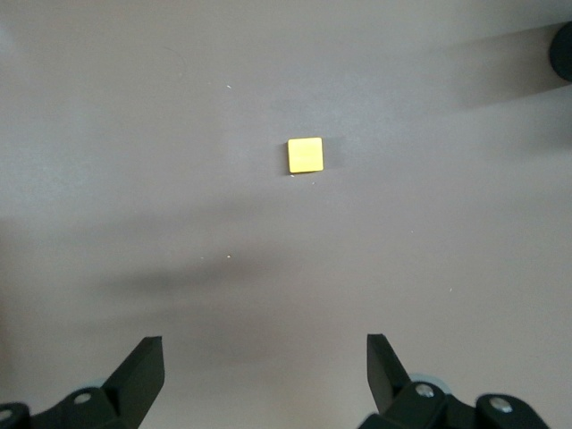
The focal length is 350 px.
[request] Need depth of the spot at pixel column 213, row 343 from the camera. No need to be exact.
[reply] About 61 cm from the camera.
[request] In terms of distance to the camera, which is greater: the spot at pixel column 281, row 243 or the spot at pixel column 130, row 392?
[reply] The spot at pixel column 281, row 243 lies farther out.
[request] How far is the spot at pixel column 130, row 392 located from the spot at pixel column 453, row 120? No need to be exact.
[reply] Close to 58 cm.
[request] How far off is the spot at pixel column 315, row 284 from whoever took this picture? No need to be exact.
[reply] Its depth is about 59 cm.
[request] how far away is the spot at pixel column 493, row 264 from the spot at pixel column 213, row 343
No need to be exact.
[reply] The distance is about 51 cm.
